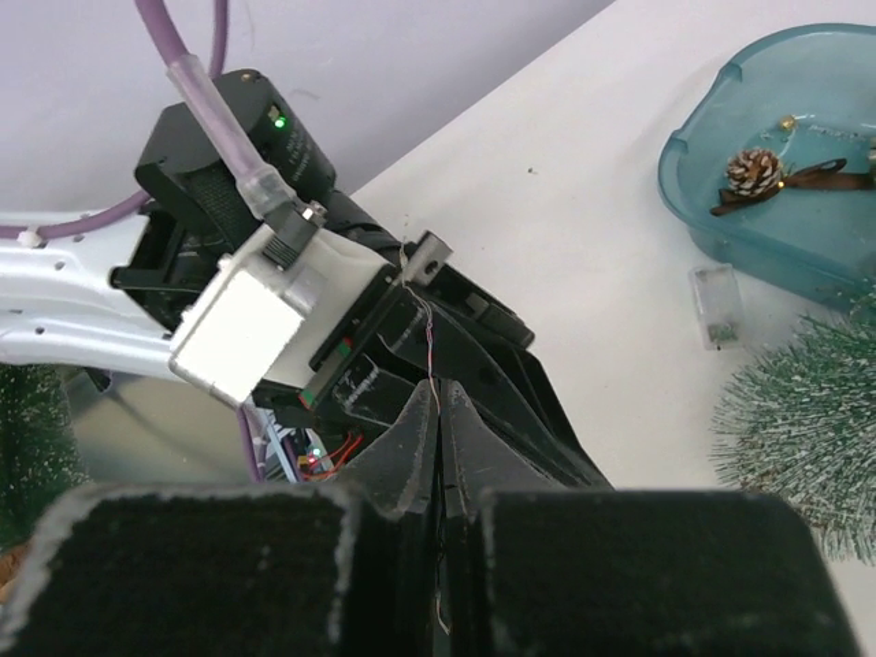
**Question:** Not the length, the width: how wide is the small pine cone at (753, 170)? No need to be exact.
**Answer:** I'd put it at 0.05 meters.

